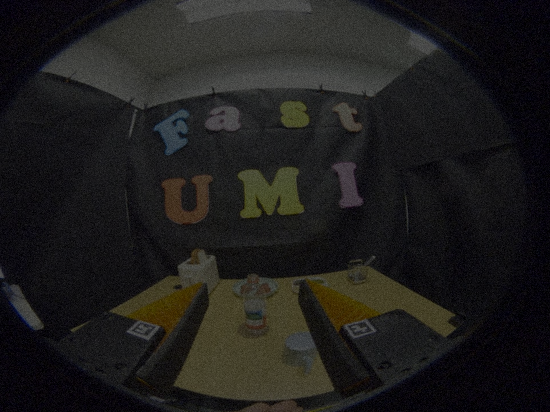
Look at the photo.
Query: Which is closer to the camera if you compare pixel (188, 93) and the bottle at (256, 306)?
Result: the bottle at (256, 306)
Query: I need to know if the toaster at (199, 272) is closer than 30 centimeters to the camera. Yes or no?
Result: no
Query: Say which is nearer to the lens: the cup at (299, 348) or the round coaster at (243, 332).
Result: the cup
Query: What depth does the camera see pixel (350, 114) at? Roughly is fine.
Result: 117 centimeters
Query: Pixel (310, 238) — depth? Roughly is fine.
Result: 101 centimeters
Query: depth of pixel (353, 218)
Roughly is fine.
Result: 104 centimeters
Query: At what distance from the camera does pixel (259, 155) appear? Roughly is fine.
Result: 108 centimeters
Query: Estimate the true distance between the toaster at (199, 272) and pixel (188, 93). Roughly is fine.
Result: 152 centimeters
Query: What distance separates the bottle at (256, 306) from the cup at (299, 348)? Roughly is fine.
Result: 18 centimeters
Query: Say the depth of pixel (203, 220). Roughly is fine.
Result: 99 centimeters
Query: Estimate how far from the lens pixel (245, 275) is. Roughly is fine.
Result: 95 centimeters
